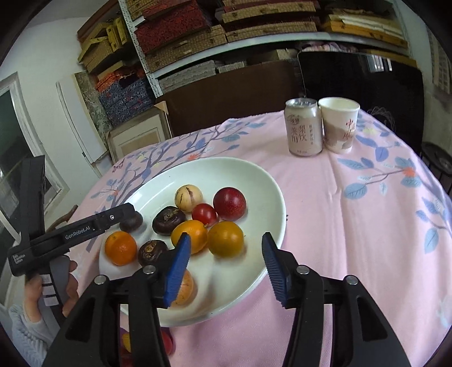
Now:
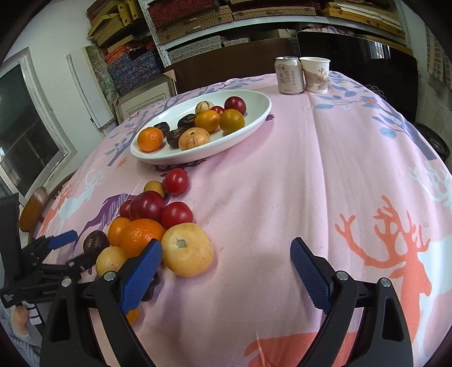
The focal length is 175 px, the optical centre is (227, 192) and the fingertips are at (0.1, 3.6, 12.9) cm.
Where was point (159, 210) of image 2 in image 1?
out of view
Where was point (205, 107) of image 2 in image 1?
[188, 200]
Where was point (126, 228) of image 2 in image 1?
out of view
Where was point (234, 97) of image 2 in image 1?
[228, 190]
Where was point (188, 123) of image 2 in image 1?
[165, 229]
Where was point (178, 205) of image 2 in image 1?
out of view
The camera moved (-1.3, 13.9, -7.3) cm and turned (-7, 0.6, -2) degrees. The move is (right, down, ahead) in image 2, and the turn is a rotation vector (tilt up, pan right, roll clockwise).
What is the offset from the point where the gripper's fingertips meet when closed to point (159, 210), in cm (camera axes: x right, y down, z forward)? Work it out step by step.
Match in image 1: out of view, so can't triangulate
Depth by eye ≈ 15.8 cm
Right of the camera ≈ -6.5 cm
Down from the camera ≈ 1.7 cm
Offset = (right, down, depth) - fingertips = (-6.5, 1.7, 15.8) - (0.1, 3.6, 12.9) = (-6.6, -1.9, 2.9) cm
Between the fingers? no
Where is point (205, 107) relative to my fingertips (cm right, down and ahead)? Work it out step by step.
Match in image 1: (188, 200)
Lens distortion: too large to triangulate
Depth by eye ≈ 29.5 cm
Right of the camera ≈ -4.0 cm
Down from the camera ≈ -15.9 cm
Offset = (right, down, depth) - fingertips = (-4.0, -15.9, 29.5) - (0.1, 3.6, 12.9) = (-4.1, -19.5, 16.6) cm
Between the fingers? no
